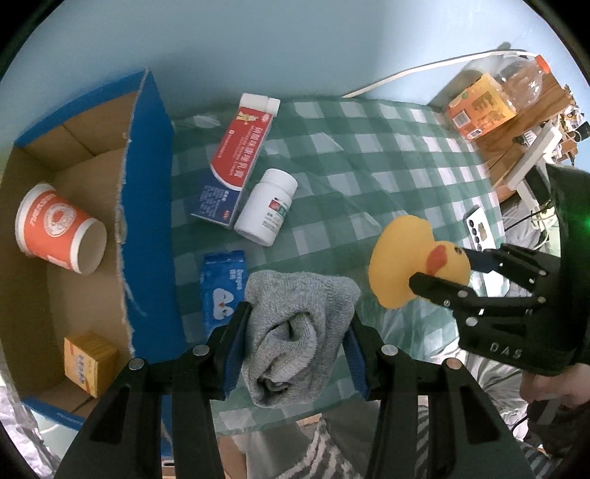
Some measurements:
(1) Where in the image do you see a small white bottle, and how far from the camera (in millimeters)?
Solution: 260,103, 228 millimetres
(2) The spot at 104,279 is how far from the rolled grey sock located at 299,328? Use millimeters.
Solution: Around 232 millimetres.
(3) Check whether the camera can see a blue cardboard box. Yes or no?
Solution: Yes
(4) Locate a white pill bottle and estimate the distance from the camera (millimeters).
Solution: 267,206, 205 millimetres
